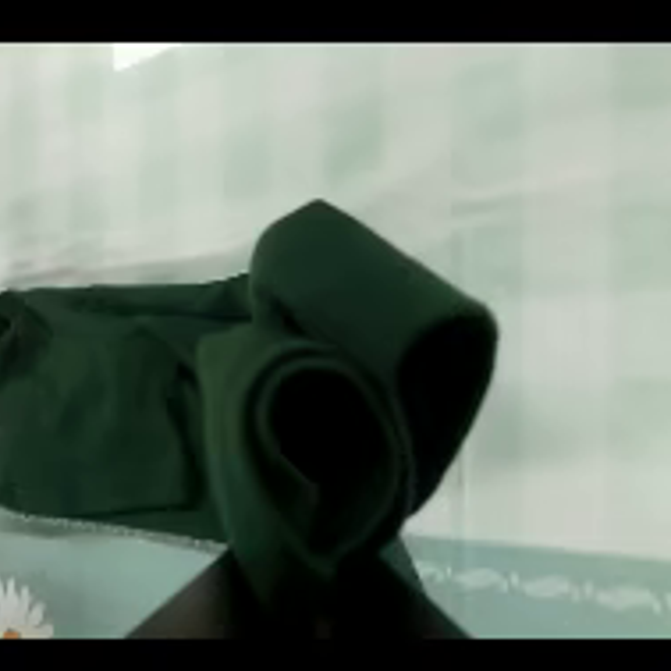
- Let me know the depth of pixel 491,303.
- 39.8 cm
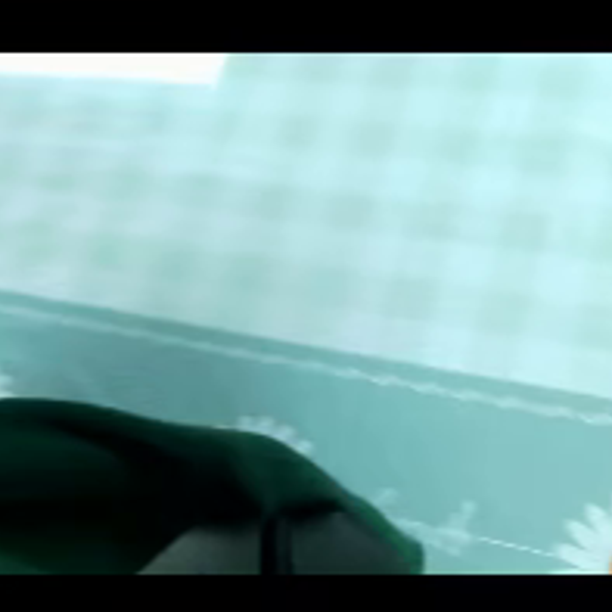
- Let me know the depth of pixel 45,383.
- 67.2 cm
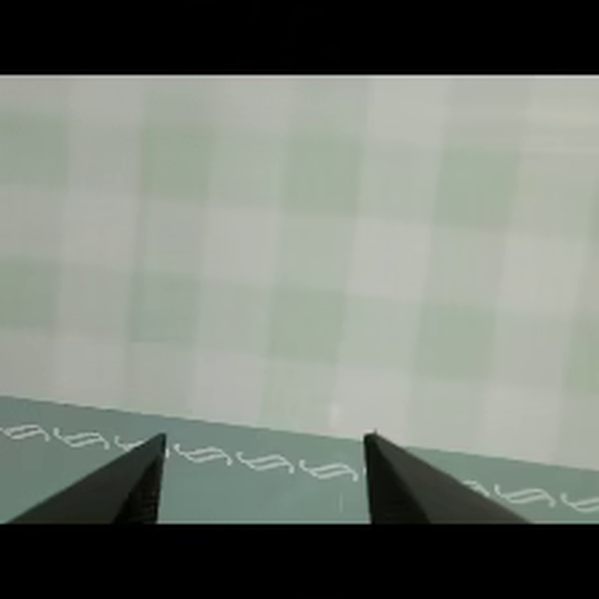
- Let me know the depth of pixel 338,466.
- 35.0 cm
